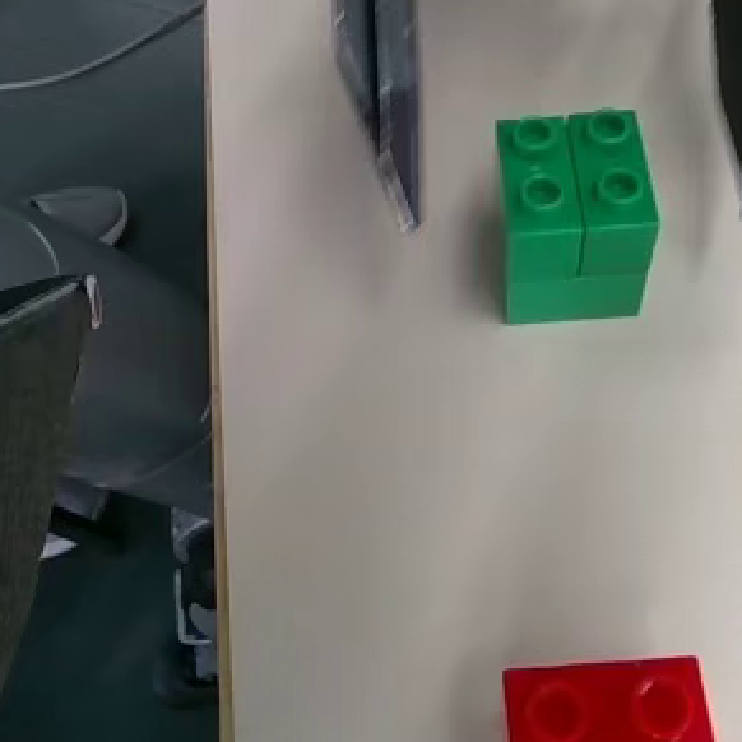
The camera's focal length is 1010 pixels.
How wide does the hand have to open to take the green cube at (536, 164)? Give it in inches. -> around 0.6 in
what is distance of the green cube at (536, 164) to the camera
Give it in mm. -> around 209 mm
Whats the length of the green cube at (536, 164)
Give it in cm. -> around 3.4 cm
